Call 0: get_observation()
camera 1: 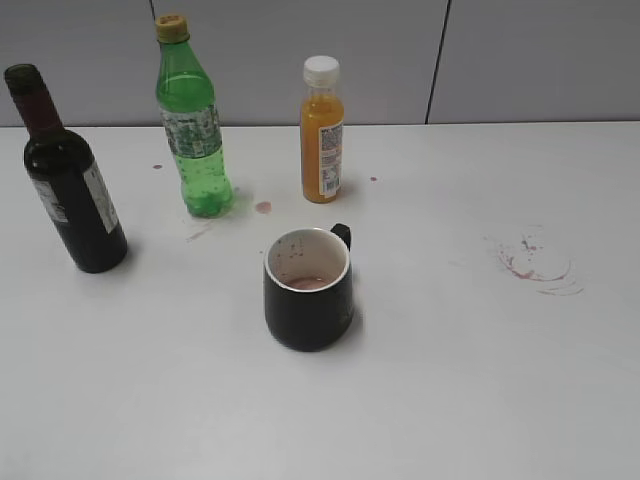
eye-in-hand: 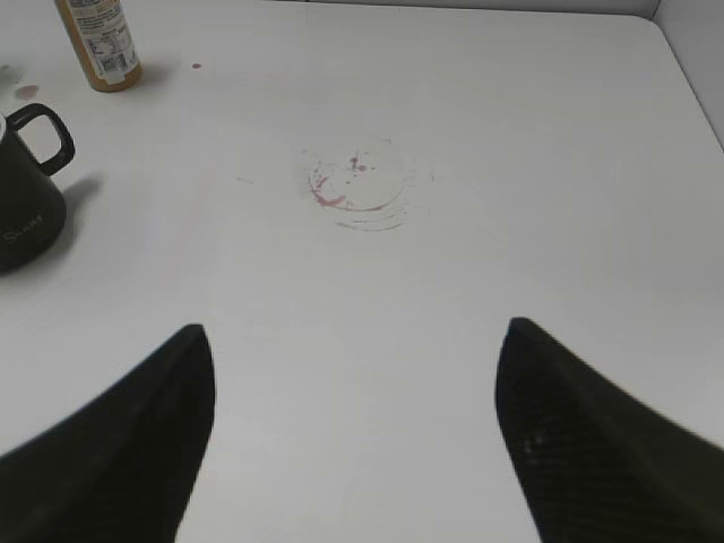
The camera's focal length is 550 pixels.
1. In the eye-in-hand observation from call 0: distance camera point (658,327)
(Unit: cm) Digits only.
37.2
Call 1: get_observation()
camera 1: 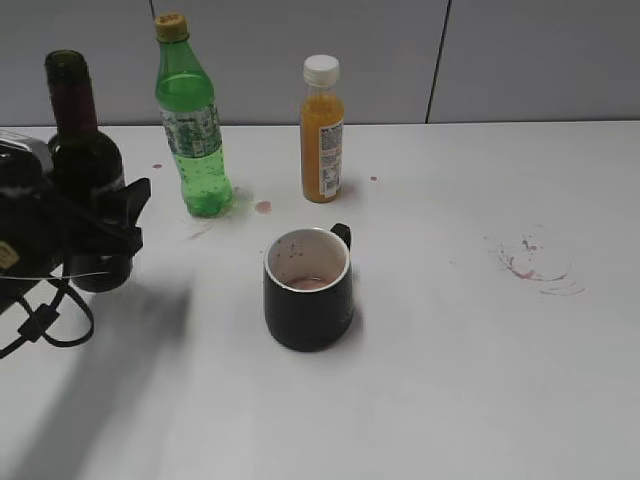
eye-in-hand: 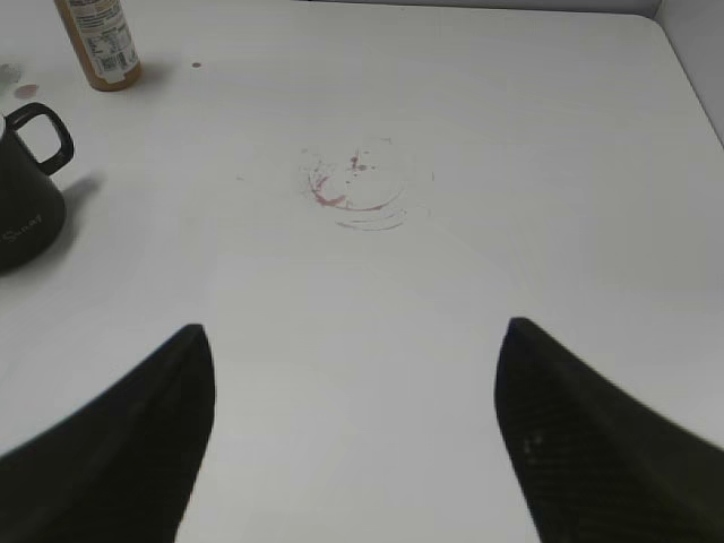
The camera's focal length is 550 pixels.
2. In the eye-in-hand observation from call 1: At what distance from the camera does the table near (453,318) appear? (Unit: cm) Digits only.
37.4
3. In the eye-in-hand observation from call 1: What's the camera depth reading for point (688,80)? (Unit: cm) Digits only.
54.4
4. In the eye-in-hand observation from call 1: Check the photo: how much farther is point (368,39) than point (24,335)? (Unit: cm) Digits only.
22.6
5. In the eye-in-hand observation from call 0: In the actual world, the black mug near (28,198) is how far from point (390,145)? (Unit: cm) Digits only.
27.8
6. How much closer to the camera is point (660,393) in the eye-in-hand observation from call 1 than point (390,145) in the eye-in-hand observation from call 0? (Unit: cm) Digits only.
14.3
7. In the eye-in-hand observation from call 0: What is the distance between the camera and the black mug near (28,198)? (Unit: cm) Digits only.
38.0
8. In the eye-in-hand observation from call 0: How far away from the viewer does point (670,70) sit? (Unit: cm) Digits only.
55.6
